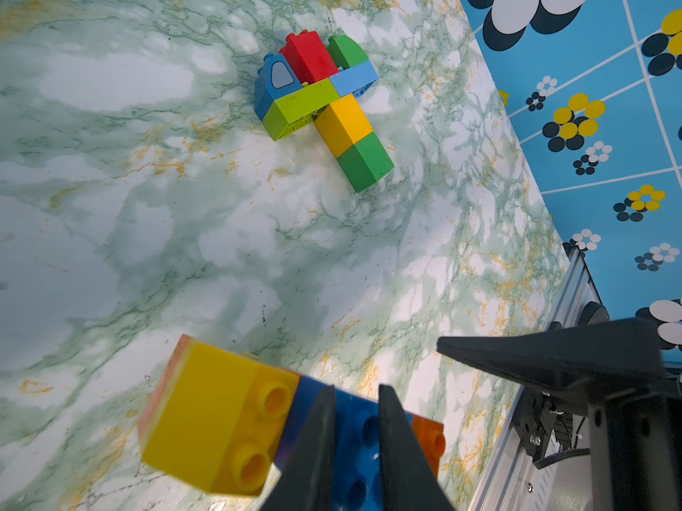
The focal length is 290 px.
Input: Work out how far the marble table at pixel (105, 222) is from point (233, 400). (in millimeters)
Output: approx 152 mm
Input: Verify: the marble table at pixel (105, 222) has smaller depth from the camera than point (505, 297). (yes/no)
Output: Yes
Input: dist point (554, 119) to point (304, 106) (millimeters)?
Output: Just about 525 mm.
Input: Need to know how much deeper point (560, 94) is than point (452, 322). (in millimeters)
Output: 151 mm, approximately.
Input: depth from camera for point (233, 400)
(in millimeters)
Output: 91 mm from the camera.
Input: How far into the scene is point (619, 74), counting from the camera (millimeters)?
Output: Around 427 mm.
